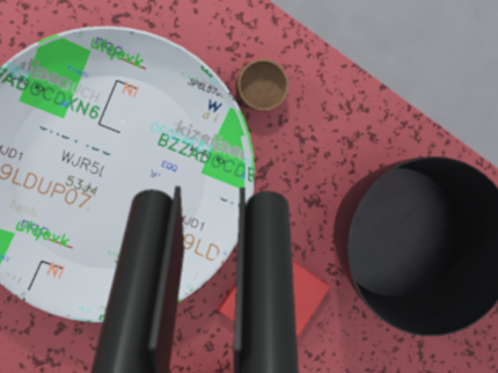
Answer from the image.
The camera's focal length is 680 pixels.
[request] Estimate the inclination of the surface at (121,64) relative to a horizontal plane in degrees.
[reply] 27 degrees
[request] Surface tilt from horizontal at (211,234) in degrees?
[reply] 32 degrees
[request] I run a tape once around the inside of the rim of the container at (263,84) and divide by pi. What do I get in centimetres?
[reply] 3.4 cm
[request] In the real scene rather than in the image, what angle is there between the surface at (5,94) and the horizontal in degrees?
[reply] 35 degrees
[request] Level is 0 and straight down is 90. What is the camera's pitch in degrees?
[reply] 79 degrees
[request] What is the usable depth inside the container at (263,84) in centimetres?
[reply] 1.2 cm
